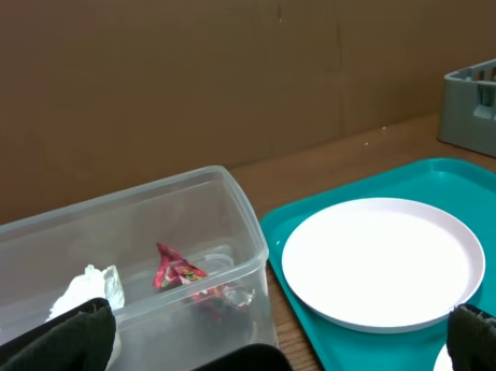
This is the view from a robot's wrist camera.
Query: The smaller white dish seen at [383, 257], left or right of the fingertips, and how much?
Result: Should be 0.101 m to the right.
Query: Along the viewing direction, how far away is the smaller white dish seen at [383, 257]?
Result: Depth: 0.350 m.
